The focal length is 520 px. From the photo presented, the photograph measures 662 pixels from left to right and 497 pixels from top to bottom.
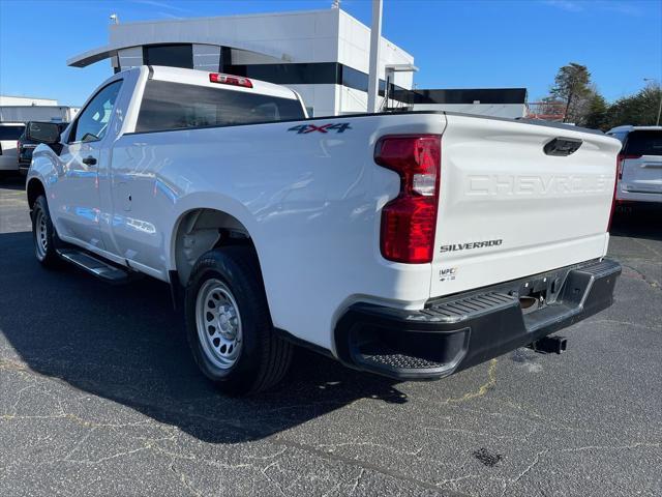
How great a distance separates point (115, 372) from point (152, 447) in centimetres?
105

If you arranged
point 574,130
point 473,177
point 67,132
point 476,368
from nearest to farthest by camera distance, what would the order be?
point 473,177
point 574,130
point 476,368
point 67,132

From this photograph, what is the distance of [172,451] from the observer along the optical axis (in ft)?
9.00

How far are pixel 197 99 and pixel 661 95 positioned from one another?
58.2 m

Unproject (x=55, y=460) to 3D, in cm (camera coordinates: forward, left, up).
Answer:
(265, 141, -108)

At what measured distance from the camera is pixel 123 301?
17.2 feet

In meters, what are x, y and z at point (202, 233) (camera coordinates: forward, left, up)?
(3.76, 0.93, 0.11)

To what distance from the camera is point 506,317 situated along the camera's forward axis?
8.30 ft

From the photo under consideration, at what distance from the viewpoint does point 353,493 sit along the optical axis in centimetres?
245

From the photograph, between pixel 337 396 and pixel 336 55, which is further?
pixel 336 55

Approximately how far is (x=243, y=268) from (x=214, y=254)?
0.94ft

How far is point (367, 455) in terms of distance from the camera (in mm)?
2750

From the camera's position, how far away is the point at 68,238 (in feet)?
18.3

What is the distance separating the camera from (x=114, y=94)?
4.68 metres

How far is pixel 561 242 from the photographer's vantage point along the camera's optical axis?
3168mm

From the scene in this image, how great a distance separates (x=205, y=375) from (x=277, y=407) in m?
0.55

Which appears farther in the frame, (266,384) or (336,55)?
(336,55)

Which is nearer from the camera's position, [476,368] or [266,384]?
[266,384]

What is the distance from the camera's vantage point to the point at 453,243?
241 centimetres

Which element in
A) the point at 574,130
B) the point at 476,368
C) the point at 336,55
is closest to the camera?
the point at 574,130

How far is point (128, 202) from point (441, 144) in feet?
9.20

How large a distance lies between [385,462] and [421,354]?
756mm

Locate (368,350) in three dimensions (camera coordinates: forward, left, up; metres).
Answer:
(2.44, -0.18, -0.48)
